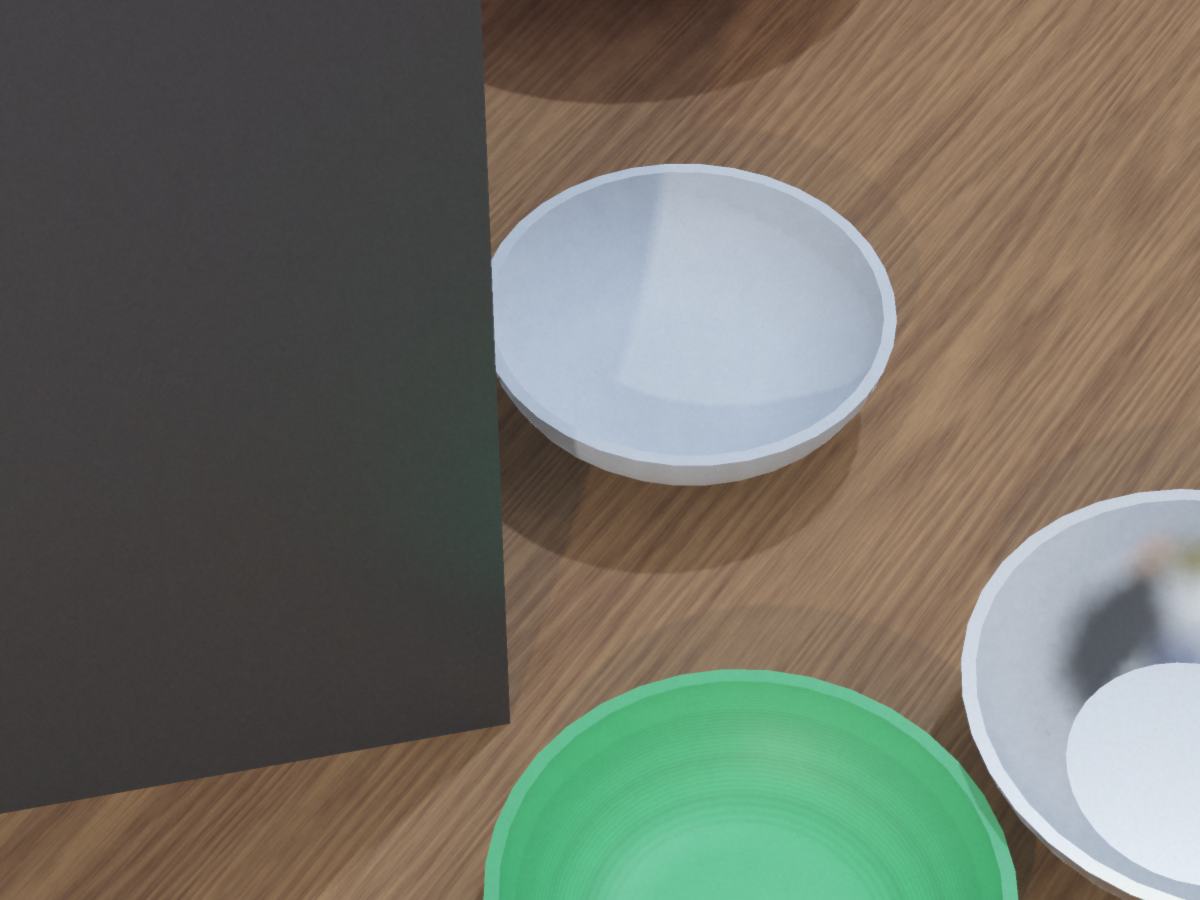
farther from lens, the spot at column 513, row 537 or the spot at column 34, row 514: the spot at column 513, row 537
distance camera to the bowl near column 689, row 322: 24.9 inches
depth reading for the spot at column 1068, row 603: 22.0 inches
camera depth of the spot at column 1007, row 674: 21.5 inches
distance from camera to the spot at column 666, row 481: 22.8 inches
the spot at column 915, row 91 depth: 27.4 inches
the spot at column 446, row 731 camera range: 21.9 inches
